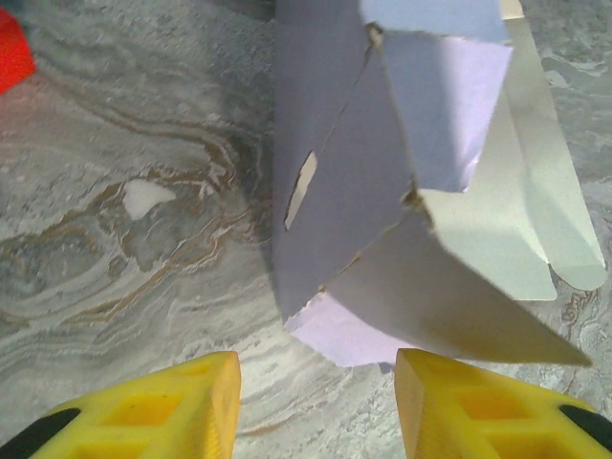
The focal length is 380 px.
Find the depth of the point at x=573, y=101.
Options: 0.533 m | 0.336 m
0.336 m
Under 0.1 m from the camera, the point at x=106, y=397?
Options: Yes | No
Yes
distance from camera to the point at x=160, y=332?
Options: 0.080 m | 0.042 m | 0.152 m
0.152 m
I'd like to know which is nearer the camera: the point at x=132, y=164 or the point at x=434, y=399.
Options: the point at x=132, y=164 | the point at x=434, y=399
the point at x=434, y=399
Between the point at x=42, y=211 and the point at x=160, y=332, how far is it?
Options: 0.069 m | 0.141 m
0.069 m
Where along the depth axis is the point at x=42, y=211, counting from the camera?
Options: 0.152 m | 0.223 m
0.152 m
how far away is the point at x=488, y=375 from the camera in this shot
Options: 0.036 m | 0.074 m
0.074 m
